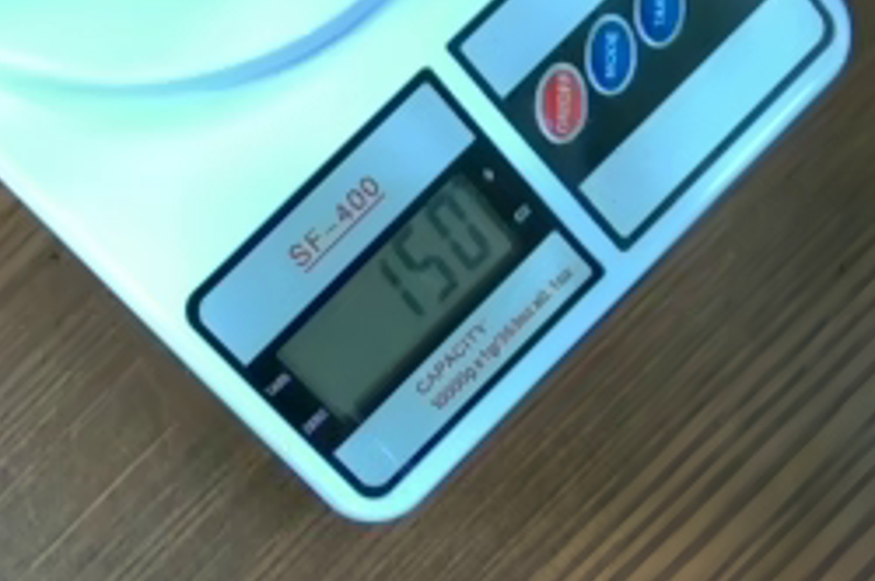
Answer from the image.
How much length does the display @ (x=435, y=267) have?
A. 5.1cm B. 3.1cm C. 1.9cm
A
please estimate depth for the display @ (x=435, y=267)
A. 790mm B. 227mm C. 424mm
B
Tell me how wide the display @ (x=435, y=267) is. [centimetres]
2.0cm.
